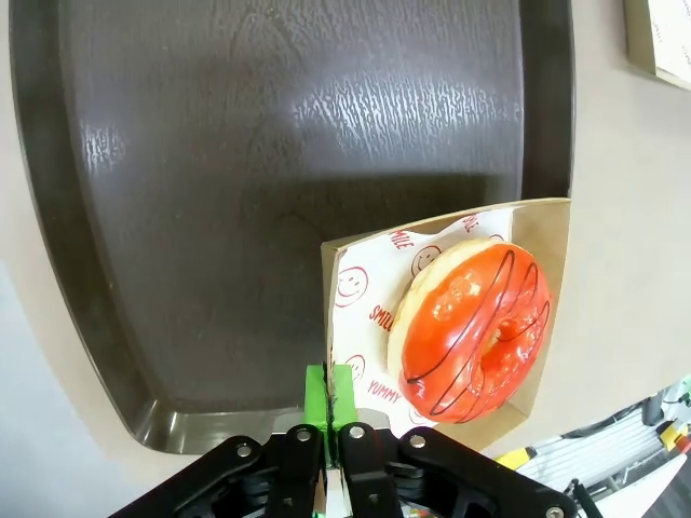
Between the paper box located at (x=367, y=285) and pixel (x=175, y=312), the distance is 13.0 cm.
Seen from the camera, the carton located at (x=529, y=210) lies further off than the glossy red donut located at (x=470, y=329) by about 3.1 cm.
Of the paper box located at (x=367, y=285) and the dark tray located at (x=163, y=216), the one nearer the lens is the paper box.
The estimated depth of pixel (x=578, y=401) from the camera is 31.2 cm.
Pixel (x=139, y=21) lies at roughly 14.9 cm from the camera.
